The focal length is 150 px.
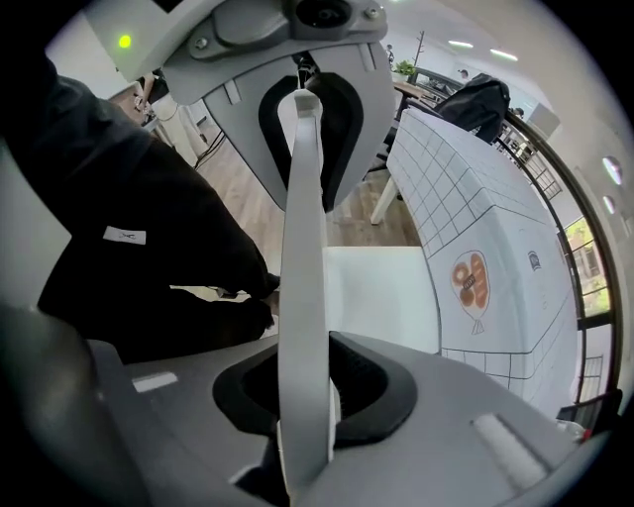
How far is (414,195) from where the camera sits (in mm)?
481

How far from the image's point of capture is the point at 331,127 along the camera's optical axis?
0.258ft

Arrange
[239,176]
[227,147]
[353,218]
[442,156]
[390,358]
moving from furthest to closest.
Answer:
1. [227,147]
2. [239,176]
3. [353,218]
4. [442,156]
5. [390,358]

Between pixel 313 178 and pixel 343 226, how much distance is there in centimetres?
96.7

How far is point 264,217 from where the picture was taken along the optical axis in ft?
3.461

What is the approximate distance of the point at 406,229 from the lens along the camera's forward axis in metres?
1.021

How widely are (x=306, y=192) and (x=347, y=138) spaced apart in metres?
0.040

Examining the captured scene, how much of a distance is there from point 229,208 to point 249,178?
0.365m

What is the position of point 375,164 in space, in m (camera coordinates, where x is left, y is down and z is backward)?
(-0.579, -0.906, -1.293)

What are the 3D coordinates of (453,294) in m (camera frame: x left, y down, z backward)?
(-0.365, 0.103, -0.314)

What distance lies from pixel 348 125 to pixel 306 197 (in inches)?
1.88

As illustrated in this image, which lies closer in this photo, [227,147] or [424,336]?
[424,336]

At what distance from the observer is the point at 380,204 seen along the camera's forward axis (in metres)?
0.844

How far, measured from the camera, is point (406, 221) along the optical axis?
3.444 ft

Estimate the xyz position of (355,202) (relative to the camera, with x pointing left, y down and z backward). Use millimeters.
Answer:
(-294, -420, -1110)

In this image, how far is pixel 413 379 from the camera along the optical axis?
0.039 metres

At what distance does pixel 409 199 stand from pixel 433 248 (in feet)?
0.746

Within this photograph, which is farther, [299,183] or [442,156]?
[442,156]

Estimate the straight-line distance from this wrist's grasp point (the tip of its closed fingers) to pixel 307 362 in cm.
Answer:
5.5

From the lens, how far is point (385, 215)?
106.7cm

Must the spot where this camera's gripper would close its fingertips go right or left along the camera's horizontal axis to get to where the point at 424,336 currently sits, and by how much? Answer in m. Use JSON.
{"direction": "right", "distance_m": 0.327}

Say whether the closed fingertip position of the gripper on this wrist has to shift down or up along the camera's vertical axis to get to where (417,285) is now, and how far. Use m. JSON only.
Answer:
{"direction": "down", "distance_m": 0.041}

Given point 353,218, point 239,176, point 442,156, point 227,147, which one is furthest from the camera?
point 227,147

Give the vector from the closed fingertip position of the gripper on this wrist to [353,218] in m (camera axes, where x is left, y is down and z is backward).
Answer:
(-0.266, -0.329, -0.946)

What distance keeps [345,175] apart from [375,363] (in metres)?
0.107

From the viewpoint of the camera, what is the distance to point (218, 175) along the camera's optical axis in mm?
1256
